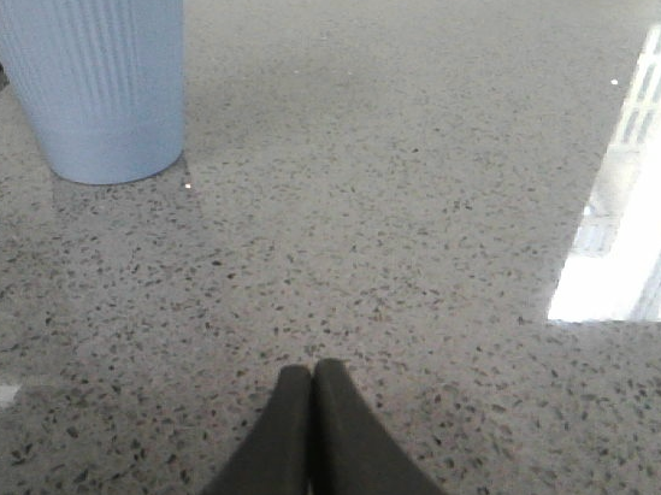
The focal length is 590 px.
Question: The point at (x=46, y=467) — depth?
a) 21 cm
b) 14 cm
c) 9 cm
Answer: b

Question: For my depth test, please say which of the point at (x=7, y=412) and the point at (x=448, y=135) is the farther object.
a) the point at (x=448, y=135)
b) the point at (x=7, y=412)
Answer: a

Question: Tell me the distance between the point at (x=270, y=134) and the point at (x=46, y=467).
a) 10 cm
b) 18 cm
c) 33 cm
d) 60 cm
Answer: b

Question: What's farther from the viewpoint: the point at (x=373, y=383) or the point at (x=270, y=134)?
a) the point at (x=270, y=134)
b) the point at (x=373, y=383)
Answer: a

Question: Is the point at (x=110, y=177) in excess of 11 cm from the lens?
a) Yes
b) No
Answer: a

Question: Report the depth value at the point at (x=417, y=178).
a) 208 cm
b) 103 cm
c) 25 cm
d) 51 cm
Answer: c

